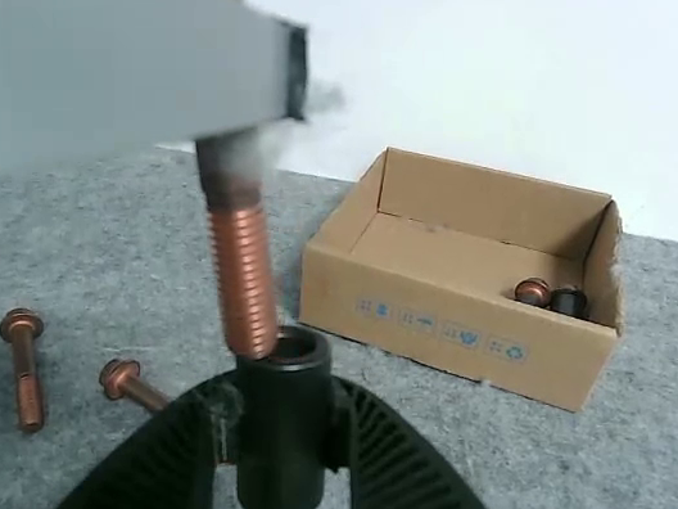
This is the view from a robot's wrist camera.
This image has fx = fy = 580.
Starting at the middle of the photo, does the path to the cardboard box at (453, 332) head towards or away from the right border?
towards
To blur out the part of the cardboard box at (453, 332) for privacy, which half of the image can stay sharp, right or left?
left
